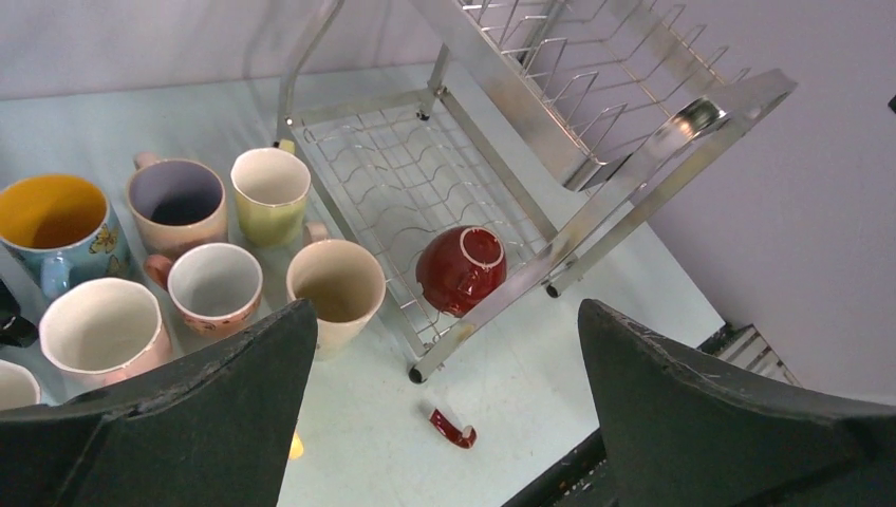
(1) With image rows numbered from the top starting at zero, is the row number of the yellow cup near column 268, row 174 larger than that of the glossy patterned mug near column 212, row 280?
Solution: no
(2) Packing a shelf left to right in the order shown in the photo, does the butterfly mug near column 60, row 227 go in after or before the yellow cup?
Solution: before
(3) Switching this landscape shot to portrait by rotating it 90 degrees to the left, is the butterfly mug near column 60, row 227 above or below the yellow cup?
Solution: below
